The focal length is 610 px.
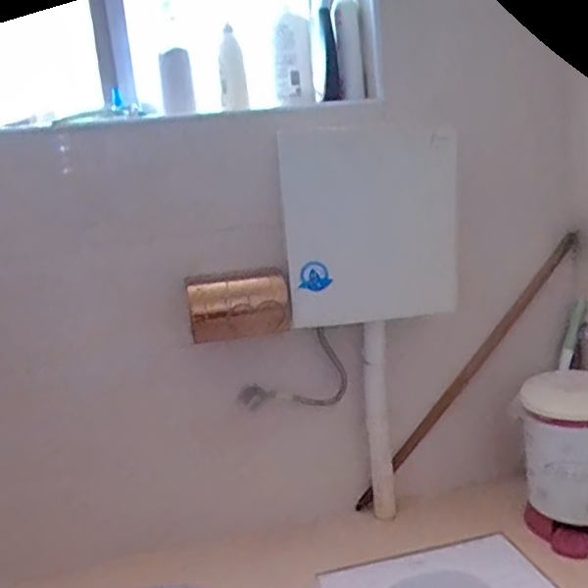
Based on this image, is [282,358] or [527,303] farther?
[527,303]

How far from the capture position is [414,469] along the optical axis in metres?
1.47

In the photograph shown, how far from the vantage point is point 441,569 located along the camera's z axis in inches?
49.58

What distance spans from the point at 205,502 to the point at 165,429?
19.8 cm

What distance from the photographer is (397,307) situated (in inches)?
53.65

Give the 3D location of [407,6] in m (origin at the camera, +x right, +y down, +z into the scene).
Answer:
(0.245, -0.622, 1.323)

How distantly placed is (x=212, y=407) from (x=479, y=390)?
0.65 m

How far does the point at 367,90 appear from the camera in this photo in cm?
140.0

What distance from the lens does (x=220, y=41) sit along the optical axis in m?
1.39

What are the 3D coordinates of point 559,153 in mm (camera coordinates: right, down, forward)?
(613, -325, 1415)

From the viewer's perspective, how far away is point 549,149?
1403mm

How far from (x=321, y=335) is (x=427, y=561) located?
52.2 centimetres

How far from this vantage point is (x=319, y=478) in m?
1.42

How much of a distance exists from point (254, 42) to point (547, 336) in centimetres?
98.8

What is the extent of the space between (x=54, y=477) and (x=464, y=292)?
3.478 ft

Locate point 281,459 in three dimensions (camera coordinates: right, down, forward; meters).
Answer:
(-0.029, 0.385, 1.427)

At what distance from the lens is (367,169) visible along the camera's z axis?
126.4cm

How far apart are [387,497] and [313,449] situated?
0.22 metres

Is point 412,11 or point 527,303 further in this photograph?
point 527,303

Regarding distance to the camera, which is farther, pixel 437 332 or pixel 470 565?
pixel 437 332

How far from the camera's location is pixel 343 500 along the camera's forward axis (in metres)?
1.43
